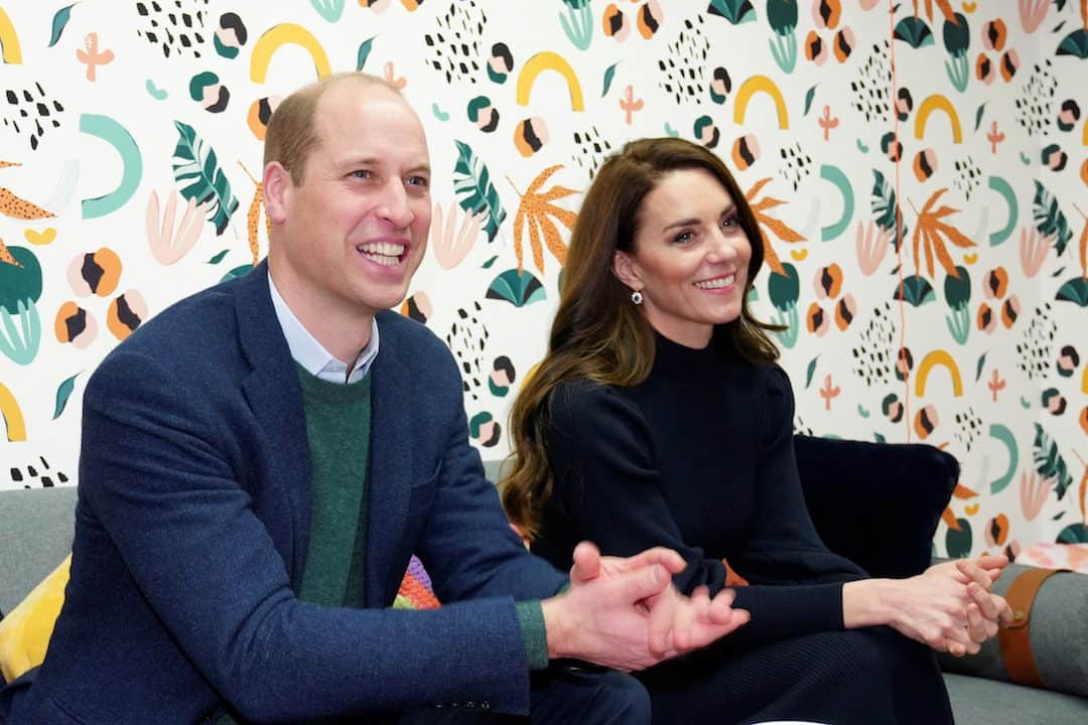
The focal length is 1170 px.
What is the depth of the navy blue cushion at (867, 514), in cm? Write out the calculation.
Opposite edges: (798, 477), (959, 477)
Physical size ≈ 33.6 cm
Size in the image = 959 - 798 = 161 px
Depth = focal length × physical size / size in the image = 1170 × 33.6 / 161 = 244.2 cm
